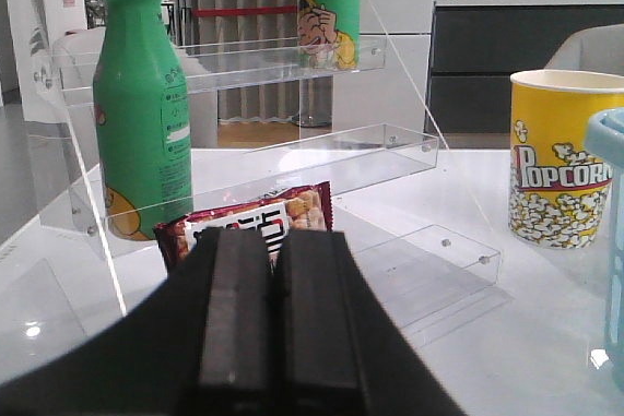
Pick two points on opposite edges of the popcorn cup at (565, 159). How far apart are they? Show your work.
Physical size ≈ 19.6 cm
Opposite edges: (564, 247), (567, 70)
Apparent size = √((567 - 564)² + (247 - 70)²) = 177 px
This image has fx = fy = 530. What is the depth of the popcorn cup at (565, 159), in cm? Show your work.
Depth = focal length × physical size / apparent size = 530 × 19.6 / 177 = 58.7 cm
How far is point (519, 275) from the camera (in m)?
0.53
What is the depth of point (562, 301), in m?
0.48
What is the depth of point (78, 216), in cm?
41.2
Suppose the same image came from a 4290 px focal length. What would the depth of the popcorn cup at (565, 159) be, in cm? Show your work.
Depth = focal length × physical size / apparent size = 4290 × 19.6 / 177 = 475.1 cm
